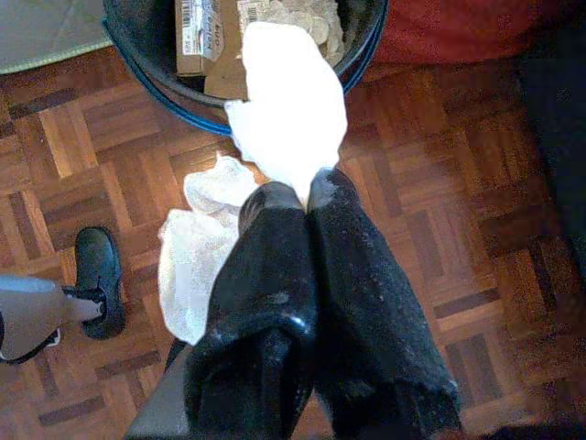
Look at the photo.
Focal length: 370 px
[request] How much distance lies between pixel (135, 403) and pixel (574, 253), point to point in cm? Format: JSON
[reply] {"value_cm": 84.6}
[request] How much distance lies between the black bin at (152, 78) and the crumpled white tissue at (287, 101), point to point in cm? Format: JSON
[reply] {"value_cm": 32.2}
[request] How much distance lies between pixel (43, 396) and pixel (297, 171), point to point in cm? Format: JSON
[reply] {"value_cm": 81.3}
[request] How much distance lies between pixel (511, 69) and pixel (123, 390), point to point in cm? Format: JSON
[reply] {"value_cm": 90.0}
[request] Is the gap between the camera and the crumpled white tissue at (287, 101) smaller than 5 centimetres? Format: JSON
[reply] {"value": false}
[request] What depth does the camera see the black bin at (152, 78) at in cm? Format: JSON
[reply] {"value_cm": 37.0}
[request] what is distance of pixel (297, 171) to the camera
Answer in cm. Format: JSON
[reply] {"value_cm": 9.4}
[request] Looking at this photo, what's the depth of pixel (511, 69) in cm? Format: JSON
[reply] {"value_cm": 63.3}
